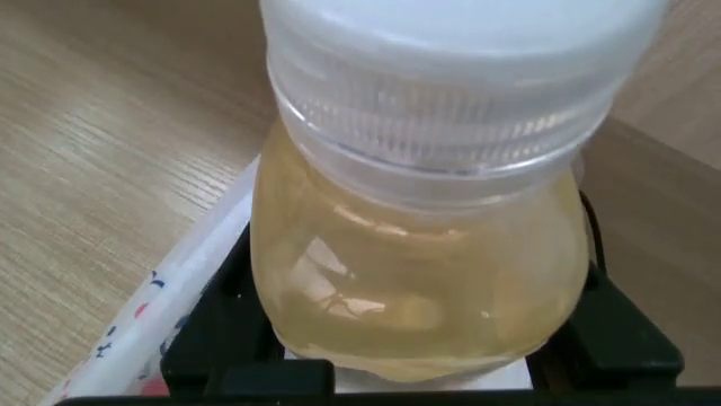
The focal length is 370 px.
camera depth of point (x=88, y=333): 0.25 m
point (x=30, y=296) range from camera: 0.25 m
true distance point (x=88, y=333) to point (x=60, y=267): 0.05 m
lens-to-point (x=60, y=267) distance: 0.26 m
